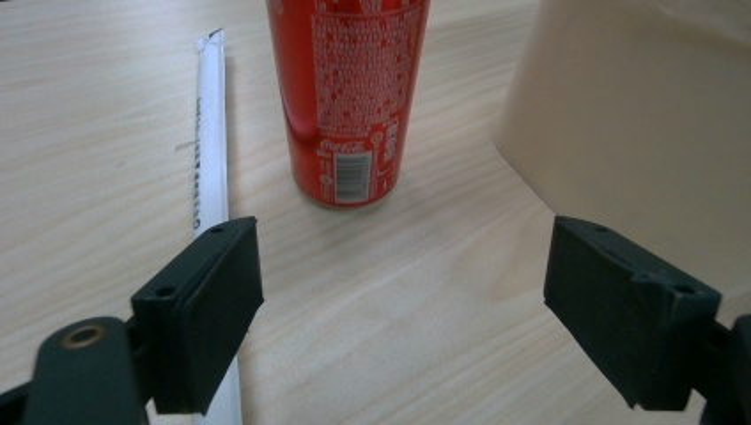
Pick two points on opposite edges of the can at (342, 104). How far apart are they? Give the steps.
Actual size ≈ 5.2 cm
Endpoints: (282, 104), (410, 104)
Apparent size = 410 − 282 = 128 px
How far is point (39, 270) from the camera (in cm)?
16.5
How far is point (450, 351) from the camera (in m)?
0.16
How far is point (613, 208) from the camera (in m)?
0.17
